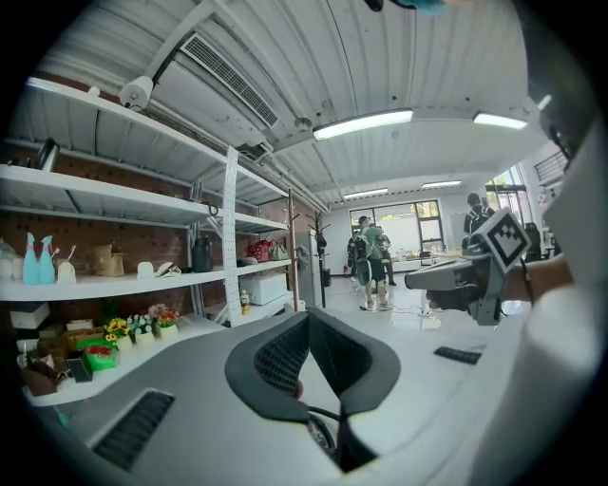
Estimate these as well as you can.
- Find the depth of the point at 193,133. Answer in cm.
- I'd say 111 cm.
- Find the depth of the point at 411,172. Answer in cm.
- I'd say 288 cm.
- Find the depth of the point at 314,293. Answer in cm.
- I'd say 258 cm.
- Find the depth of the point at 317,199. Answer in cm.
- I'd say 388 cm.
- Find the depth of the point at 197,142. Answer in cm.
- I'd say 68 cm.
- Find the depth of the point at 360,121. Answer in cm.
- I'd say 124 cm.
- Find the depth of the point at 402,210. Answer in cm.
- Somewhere near 463 cm.
